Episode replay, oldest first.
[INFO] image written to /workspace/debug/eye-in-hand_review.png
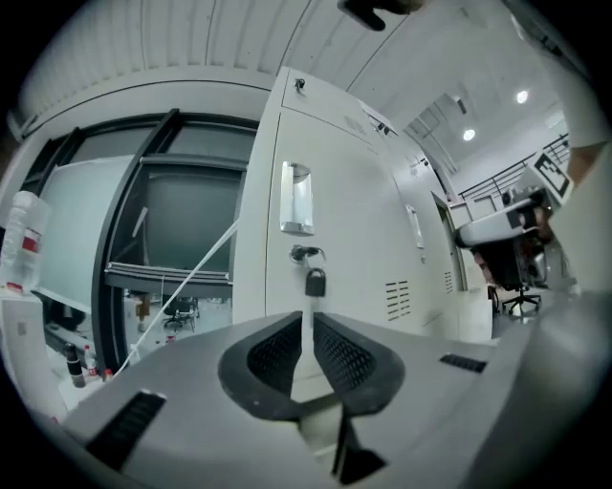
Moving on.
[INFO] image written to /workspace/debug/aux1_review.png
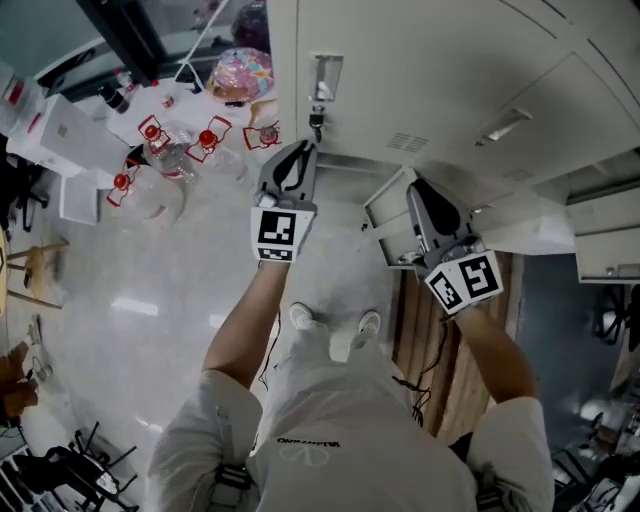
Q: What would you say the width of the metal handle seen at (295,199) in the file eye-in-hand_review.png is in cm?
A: Roughly 4.2 cm
